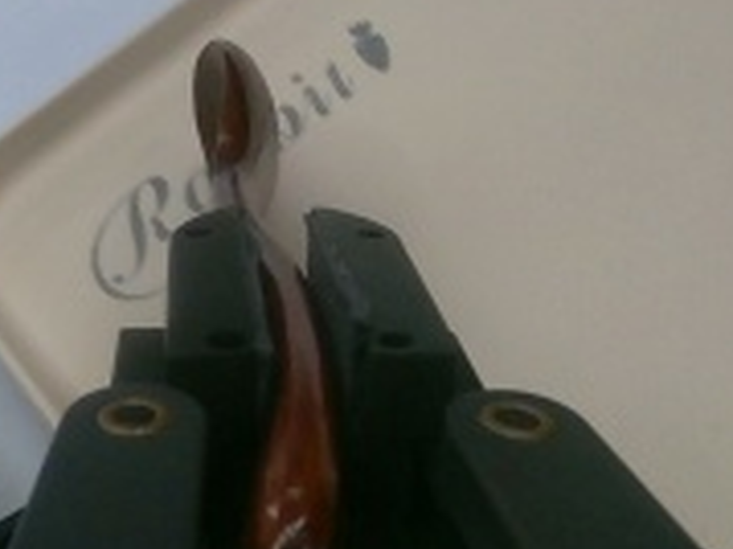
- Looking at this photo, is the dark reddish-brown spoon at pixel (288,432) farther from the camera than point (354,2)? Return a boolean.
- false
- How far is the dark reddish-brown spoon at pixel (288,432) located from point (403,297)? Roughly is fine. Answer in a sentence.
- The 3D distance between the dark reddish-brown spoon at pixel (288,432) and point (403,297) comes to 2 centimetres.
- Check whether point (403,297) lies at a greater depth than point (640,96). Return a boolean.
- false
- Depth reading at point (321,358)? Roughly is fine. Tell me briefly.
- The scene depth at point (321,358) is 10 centimetres.
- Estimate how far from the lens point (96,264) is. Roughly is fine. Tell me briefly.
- The depth of point (96,264) is 22 centimetres.
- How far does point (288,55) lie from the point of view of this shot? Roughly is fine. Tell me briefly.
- Point (288,55) lies at roughly 25 centimetres from the camera.
